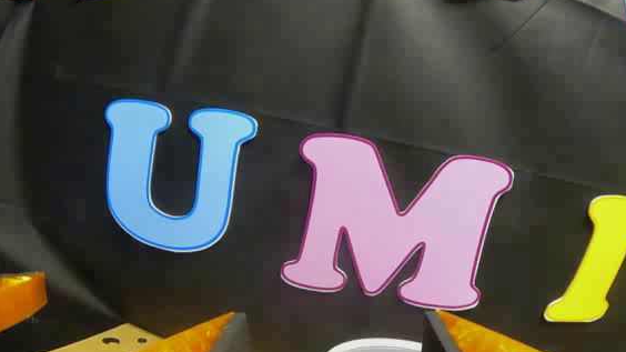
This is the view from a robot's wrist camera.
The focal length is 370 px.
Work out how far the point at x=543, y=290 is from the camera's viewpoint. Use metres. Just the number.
0.540
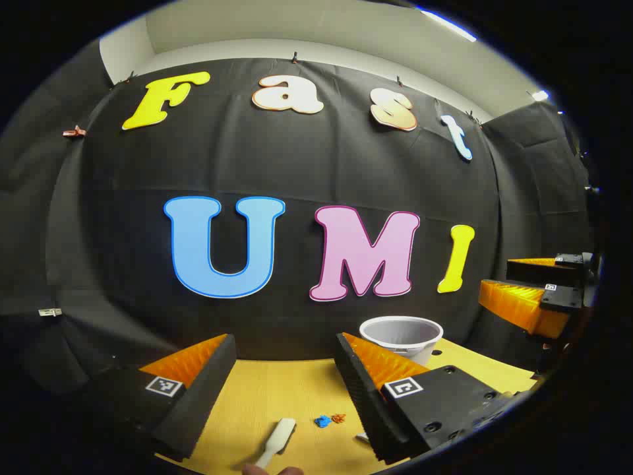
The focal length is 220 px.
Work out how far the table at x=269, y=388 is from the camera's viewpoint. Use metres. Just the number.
0.392
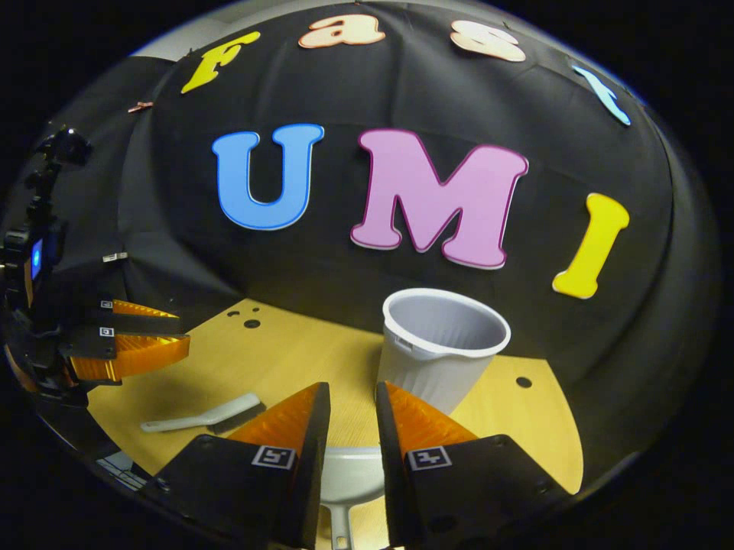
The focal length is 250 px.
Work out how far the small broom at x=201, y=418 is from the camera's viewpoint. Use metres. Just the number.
0.282
